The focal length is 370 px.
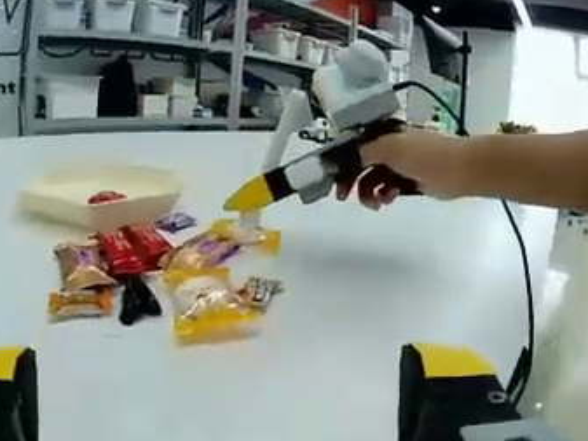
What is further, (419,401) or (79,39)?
(79,39)

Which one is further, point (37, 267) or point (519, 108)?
point (519, 108)

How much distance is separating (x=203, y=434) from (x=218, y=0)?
11.352 ft

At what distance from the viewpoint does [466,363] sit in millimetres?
100

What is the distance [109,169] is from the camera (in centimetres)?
48.4

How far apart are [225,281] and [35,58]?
7.013 ft

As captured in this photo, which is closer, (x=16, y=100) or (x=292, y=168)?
(x=292, y=168)

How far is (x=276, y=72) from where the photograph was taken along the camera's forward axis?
3.263 m

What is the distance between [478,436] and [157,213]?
0.367 metres

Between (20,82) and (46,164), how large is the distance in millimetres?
2154

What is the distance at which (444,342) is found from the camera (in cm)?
24.6

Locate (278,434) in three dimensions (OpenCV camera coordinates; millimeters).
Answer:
(-3, 103, 156)

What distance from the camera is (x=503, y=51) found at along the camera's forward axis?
4.127 meters

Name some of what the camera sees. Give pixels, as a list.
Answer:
- cream container (100, 194)

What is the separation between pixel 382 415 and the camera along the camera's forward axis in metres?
0.175

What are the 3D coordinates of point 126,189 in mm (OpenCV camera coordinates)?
(-226, -41, 461)

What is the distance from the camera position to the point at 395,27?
13.428 feet

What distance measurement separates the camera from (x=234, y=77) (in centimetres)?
252.7
